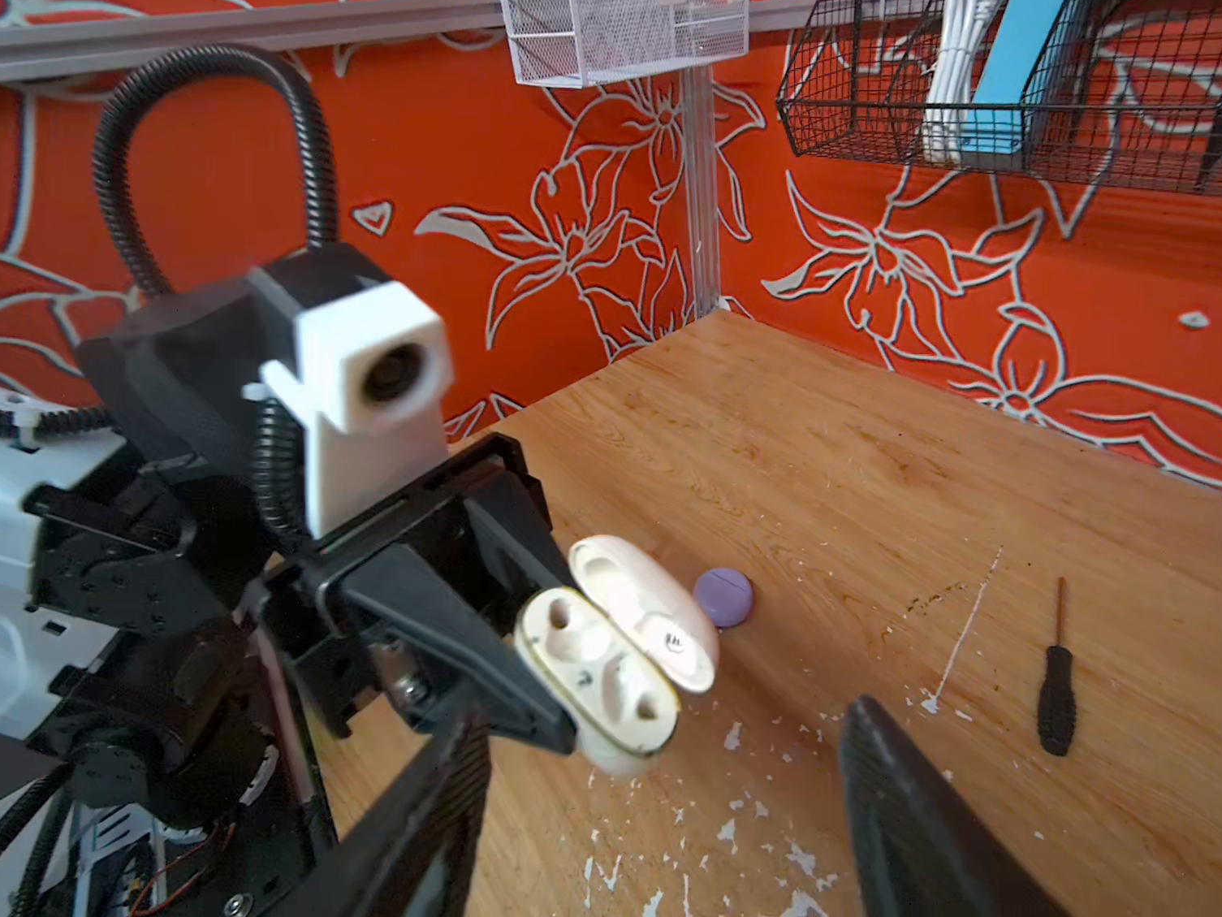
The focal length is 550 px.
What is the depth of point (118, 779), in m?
0.298
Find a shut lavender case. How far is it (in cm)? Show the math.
Pixel: (723, 595)
Endpoints: (708, 570), (745, 620)
Size in the image = √((745 - 708)² + (620 - 570)²) = 62 px
Actual size ≈ 4.8 cm
Depth = focal length × actual size / size in the image = 550 × 4.8 / 62 = 42.6 cm
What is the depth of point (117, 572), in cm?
24.0
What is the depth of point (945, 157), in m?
0.473
